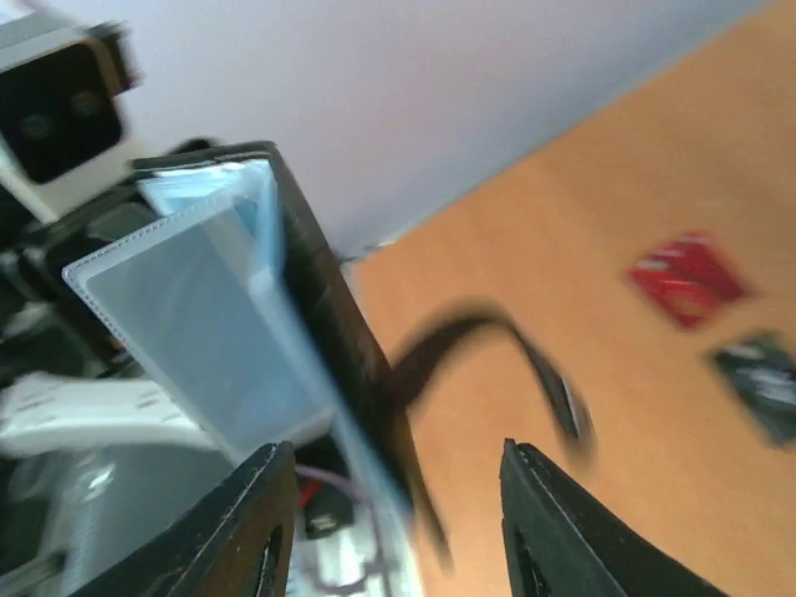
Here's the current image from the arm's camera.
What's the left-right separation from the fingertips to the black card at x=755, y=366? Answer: 276 mm to the right, approximately.
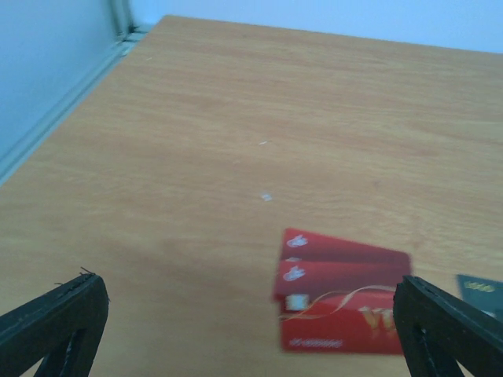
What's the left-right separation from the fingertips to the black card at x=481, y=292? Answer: 142 mm to the right, approximately.
